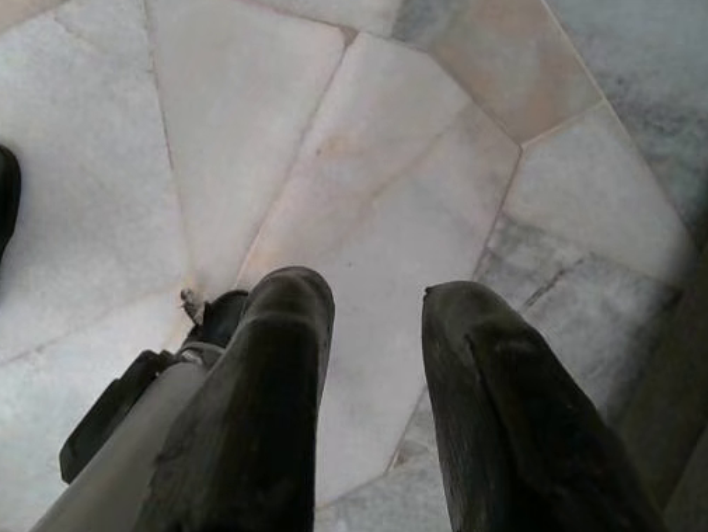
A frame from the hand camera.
What's the depth to the pale marble floor @ x=352, y=187?
A) 31.3 centimetres B) 129.9 centimetres C) 264.6 centimetres D) 63.8 centimetres
D
Estimate depth: the point at x=519, y=177.
A) 144.4 centimetres B) 65.9 centimetres
B
In this picture, how far from the camera is the point at x=20, y=470?
A) 126.8 centimetres B) 62.5 centimetres C) 257.2 centimetres D) 521.7 centimetres
B
is the point at x=644, y=237 further away than 40 centimetres from cam
A) Yes B) No
A
Compute the depth of the point at x=456, y=232 in camera coordinates.
A) 33.3 centimetres B) 65.6 centimetres C) 16.9 centimetres
B
Say how far the point at x=456, y=232 is from the pale marble floor @ x=352, y=187.
A) 3.0 centimetres B) 13.1 centimetres C) 6.3 centimetres
B
the depth at the point at x=300, y=237?
A) 63.5 centimetres B) 354.9 centimetres C) 112.7 centimetres D) 200.0 centimetres
A
